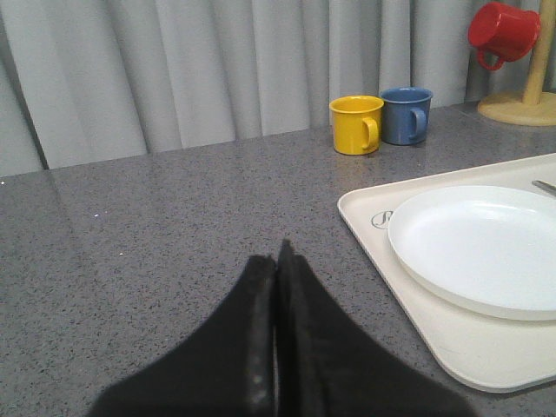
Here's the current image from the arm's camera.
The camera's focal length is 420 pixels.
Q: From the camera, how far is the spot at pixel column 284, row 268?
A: Its depth is about 113 millimetres.
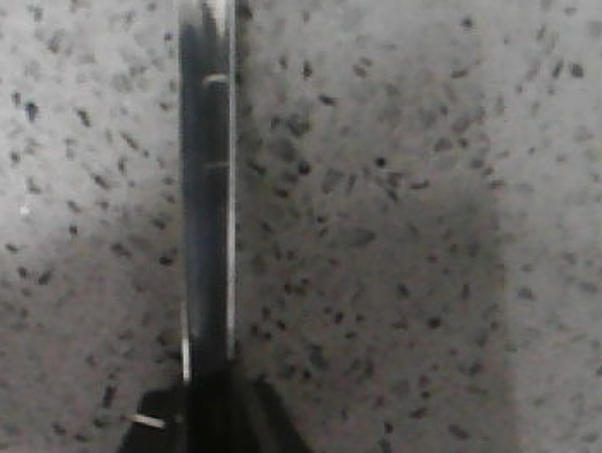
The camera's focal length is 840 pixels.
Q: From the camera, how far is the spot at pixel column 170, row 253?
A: Its depth is about 119 millimetres.
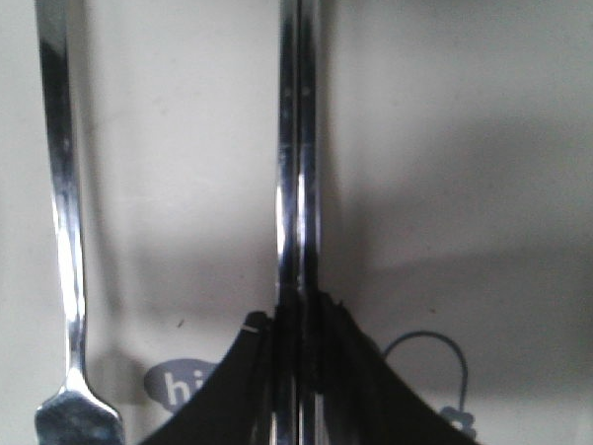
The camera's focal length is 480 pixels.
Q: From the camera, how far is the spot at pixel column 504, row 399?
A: Its depth is about 133 millimetres.
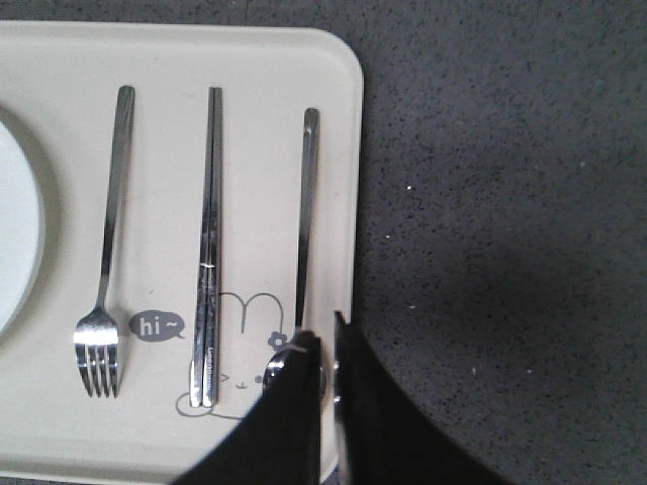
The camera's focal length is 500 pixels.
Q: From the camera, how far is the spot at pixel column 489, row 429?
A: Its depth is about 276 millimetres.
